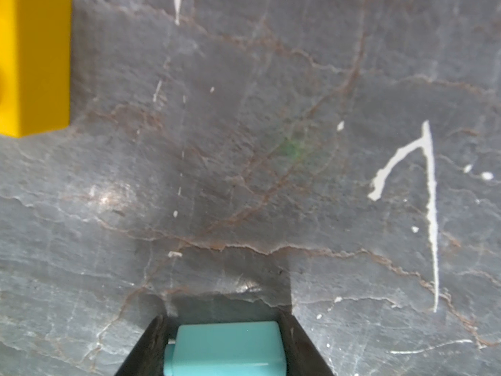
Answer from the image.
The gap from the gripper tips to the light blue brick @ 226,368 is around 0.6 in.
